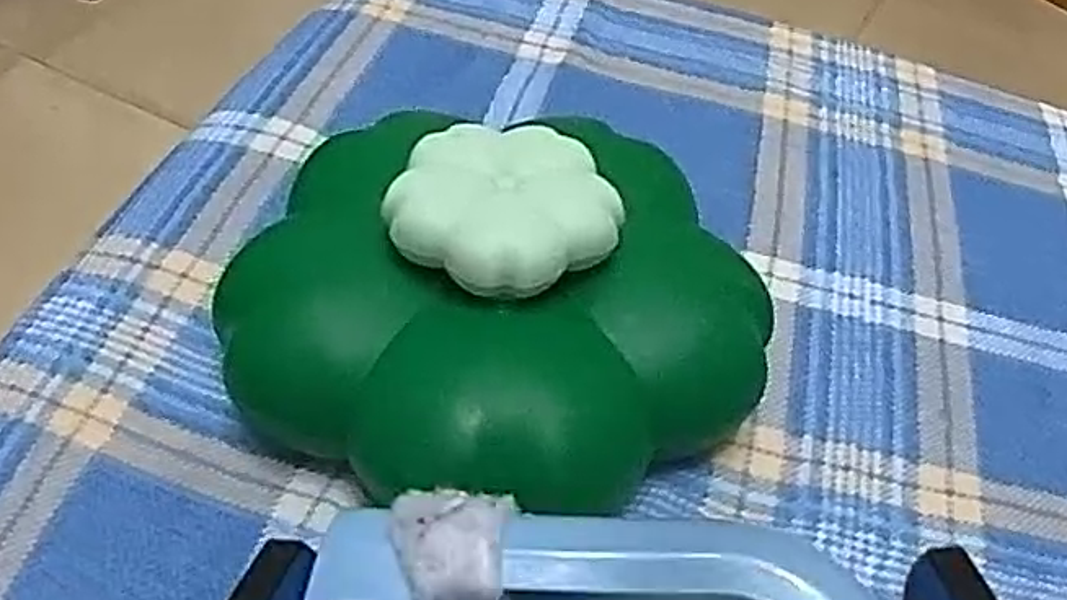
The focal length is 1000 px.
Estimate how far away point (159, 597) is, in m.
0.137
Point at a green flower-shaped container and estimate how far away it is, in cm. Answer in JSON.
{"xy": [495, 330], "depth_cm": 15.1}
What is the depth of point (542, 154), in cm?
16.7
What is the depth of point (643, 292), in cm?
16.4
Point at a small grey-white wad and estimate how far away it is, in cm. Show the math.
Pixel: (454, 550)
Opposite edges: (402, 572), (503, 572)
Size in pixels = 503 - 402 = 101 px
Real size ≈ 1.1 cm
Distance = focal length * real size / size in pixels = 1000 * 1.1 / 101 = 10.9 cm
